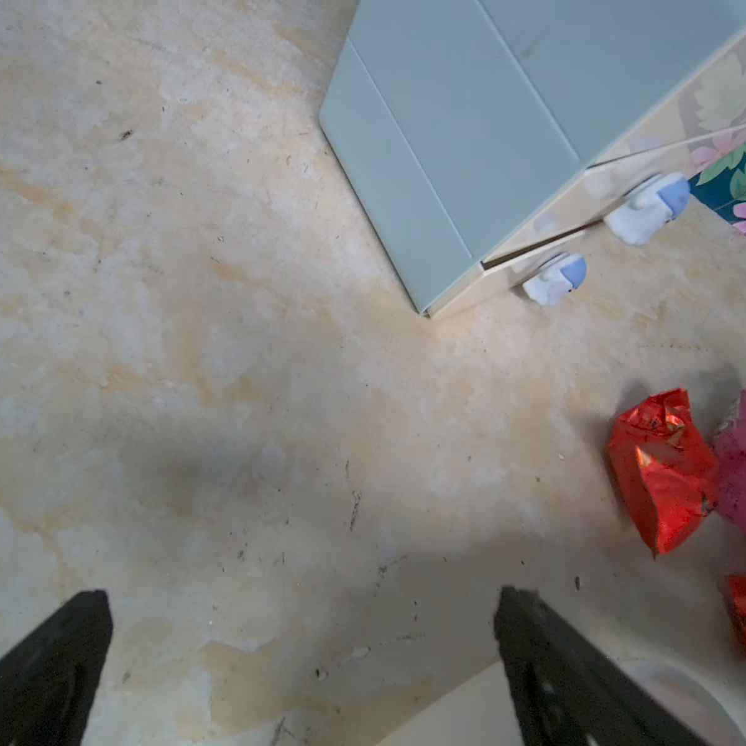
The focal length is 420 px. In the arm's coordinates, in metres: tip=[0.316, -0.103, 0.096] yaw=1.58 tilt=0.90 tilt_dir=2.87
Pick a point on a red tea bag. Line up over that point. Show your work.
Red tea bag: at (664, 462)
Where the gripper would land: (249, 587)
Error right in the picture ≈ 0.199 m
Error up in the picture ≈ 0.051 m
Picture right, in the arm's axes = (cos(yaw), sin(yaw)) = (cos(1.58), sin(1.58)) = (-0.009, 1.000)
Picture up, in the arm's axes = (-sin(yaw), cos(yaw)) = (-1.000, -0.009)
Move = error right × picture right + error up × picture up = 0.199 × (-0.009, 1.000) + 0.051 × (-1.000, -0.009) = (-0.053, 0.199) m
New position = tip + move = (0.316, -0.103) + (-0.053, 0.199) = (0.263, 0.096) m
Distance to move = √((-0.053)² + 0.199²) = 0.206 m
Lined up to begin with (within 0.02 m)? 0.206 ≥ 0.02, so no
